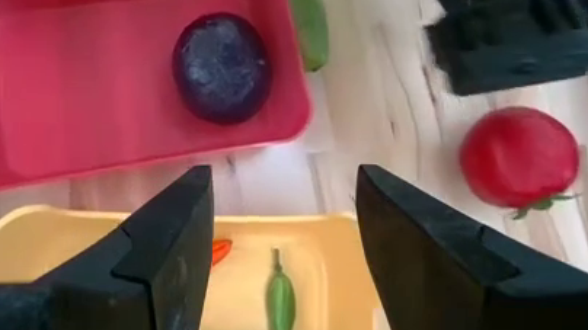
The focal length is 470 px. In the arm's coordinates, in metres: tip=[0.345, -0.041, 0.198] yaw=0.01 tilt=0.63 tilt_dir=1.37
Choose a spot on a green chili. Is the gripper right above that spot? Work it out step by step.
Green chili: pixel (278, 300)
Spot straight below the gripper: (212, 214)
Gap right in the picture: about 0.039 m
Gap up in the picture: about -0.051 m
Picture right, in the arm's axes = (cos(yaw), sin(yaw)) = (cos(0.01), sin(0.01)) = (1.000, 0.010)
Picture up, in the arm's axes = (-sin(yaw), cos(yaw)) = (-0.010, 1.000)
Move = gap right * picture right + gap up * picture up = 0.039 * (1.000, 0.010) + (-0.051) * (-0.010, 1.000) = (0.040, -0.051) m
New position = tip + move = (0.345, -0.041) + (0.040, -0.051) = (0.385, -0.092) m
Distance to move = sqrt(0.040^2 + (-0.051)^2) = 0.065 m
Lined up (within 0.02 m)? 0.065 >= 0.02, so no
